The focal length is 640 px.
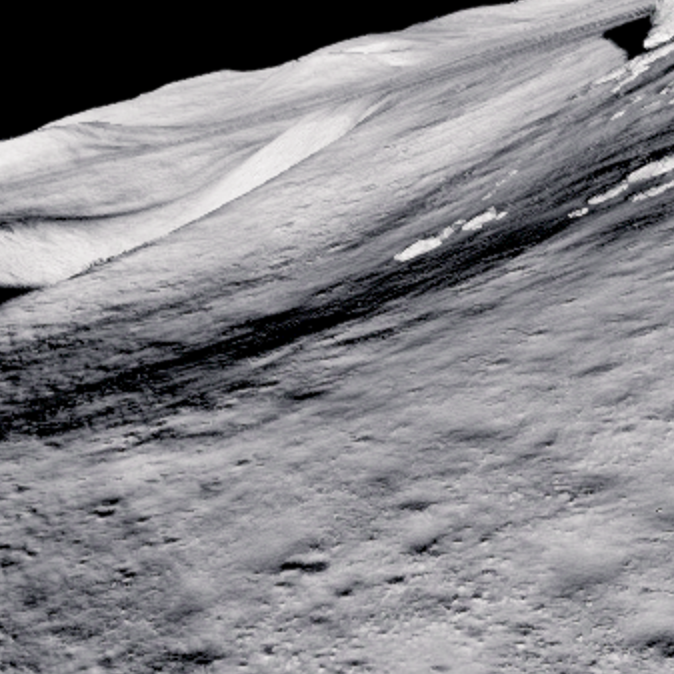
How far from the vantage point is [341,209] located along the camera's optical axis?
47.4 meters

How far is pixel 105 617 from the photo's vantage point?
34.6ft

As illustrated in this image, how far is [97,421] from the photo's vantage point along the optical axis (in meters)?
21.4

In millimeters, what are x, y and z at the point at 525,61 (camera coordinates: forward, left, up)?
(63699, -15964, 24275)

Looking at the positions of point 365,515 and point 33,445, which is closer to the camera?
point 365,515

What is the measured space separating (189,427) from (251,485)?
5183 mm

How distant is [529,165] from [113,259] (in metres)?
37.2

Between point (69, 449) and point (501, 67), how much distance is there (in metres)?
60.1

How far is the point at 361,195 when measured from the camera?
48340 millimetres

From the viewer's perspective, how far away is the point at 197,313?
3639 centimetres

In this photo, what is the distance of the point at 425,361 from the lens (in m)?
15.7

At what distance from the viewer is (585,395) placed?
1187cm

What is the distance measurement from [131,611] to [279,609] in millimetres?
2997

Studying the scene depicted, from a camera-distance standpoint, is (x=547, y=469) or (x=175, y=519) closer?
(x=547, y=469)

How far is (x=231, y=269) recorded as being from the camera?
44.7 metres

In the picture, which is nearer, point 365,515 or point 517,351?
point 365,515

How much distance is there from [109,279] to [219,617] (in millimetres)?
45622

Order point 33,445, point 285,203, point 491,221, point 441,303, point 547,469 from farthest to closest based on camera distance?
point 285,203 > point 491,221 > point 33,445 > point 441,303 > point 547,469

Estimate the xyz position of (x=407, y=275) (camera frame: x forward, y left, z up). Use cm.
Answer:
(2481, -237, 220)

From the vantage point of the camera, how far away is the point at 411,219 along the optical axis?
3681cm

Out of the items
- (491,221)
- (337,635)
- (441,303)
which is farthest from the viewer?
(491,221)

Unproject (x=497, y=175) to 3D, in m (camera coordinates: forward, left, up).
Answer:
(36.27, -7.91, 8.24)

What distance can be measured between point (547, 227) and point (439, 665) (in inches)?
664
